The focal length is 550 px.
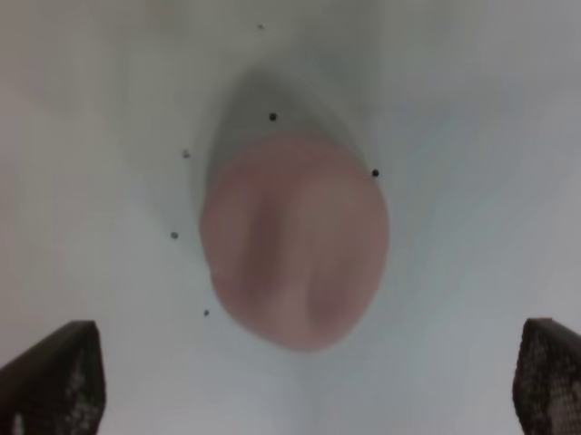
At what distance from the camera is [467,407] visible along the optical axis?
22.8 cm

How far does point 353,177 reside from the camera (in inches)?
6.96

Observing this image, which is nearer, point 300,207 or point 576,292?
point 300,207

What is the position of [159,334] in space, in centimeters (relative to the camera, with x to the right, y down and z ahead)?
(-5.2, 4.6, 22.3)

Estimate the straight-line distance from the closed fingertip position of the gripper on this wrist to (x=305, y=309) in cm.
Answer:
5.4

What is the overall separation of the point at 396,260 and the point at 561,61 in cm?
9.0

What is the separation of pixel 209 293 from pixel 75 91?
89 mm

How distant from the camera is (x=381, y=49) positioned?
0.619 feet

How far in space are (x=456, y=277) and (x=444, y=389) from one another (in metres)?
0.049

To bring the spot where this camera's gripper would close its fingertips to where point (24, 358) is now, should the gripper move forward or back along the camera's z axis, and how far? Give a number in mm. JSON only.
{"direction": "back", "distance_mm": 22}

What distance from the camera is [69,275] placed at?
0.217 metres

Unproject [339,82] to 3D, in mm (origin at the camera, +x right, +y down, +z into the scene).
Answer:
(18, -48, 192)

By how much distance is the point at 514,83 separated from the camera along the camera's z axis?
7.50 inches

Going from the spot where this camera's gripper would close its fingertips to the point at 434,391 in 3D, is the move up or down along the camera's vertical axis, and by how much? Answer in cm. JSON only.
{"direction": "down", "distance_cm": 4.0}

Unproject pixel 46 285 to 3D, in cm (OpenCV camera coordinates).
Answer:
(-9.6, 2.6, 21.8)

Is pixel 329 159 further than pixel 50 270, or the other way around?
pixel 50 270

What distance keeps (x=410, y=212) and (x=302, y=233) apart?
5.9 cm

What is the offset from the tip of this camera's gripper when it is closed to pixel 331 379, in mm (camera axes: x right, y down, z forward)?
(13, 35, 107)

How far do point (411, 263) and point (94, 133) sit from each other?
0.128 m

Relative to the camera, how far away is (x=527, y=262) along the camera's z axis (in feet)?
0.686

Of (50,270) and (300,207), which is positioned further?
(50,270)

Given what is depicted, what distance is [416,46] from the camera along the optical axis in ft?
0.617

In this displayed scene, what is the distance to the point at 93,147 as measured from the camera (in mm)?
201

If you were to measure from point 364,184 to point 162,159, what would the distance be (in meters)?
0.075

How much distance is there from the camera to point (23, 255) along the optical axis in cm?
21.5
